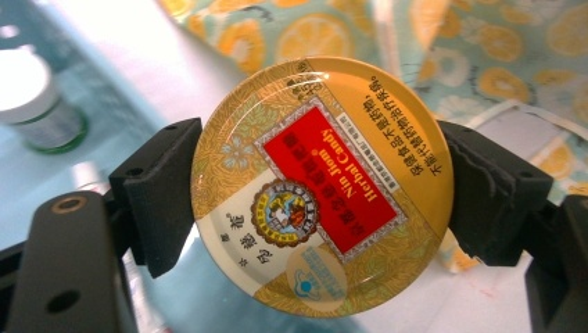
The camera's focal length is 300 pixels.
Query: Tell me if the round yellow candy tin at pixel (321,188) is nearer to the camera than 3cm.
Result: No
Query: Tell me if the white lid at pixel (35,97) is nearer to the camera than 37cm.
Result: Yes
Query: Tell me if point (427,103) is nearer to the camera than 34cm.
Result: Yes
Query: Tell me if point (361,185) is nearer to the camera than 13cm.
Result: Yes
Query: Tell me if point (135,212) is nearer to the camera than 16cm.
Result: Yes
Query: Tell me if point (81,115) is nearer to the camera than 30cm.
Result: Yes
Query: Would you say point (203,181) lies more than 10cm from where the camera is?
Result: No
